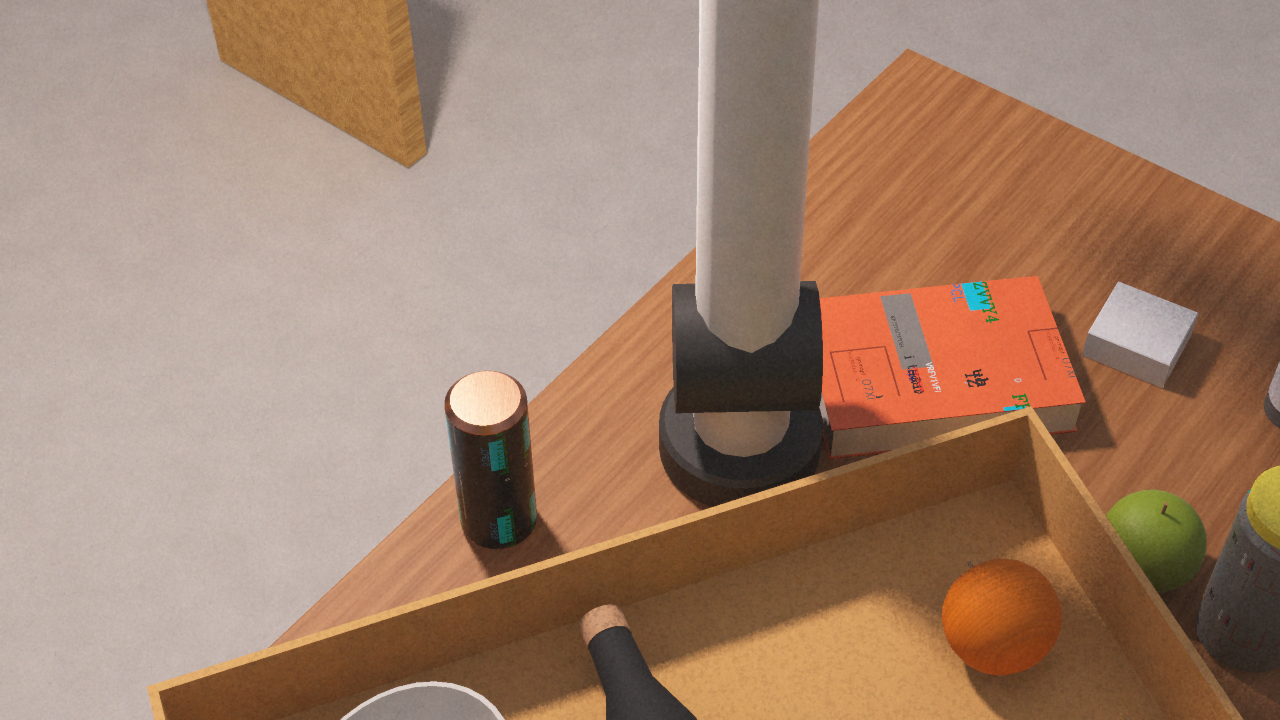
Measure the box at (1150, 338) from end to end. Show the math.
Physical size: about 6.6 cm
Edge pixels: (1097, 316), (1182, 351)
Size in the image = sqrt((1182 - 1097)^2 + (351 - 316)^2) = 92 px
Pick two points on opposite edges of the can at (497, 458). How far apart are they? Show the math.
Physical size: about 5.2 cm
Edge pixels: (452, 464), (531, 454)
Size in the image = sqrt((531 - 452)^2 + (464 - 454)^2) = 80 px
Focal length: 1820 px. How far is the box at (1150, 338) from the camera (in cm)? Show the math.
Distance from the camera = focal length * physical size / size in the image = 1820 * 6.6 / 92 = 130.6 cm
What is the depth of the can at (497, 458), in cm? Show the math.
Distance from the camera = focal length * physical size / size in the image = 1820 * 5.2 / 80 = 118.3 cm
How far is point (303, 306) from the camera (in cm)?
227.4
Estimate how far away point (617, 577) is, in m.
1.184
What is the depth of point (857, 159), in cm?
149.8
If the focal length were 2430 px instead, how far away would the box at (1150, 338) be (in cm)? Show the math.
Distance from the camera = focal length * physical size / size in the image = 2430 * 6.6 / 92 = 174.3 cm
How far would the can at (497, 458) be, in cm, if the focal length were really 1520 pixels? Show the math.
Distance from the camera = focal length * physical size / size in the image = 1520 * 5.2 / 80 = 98.8 cm
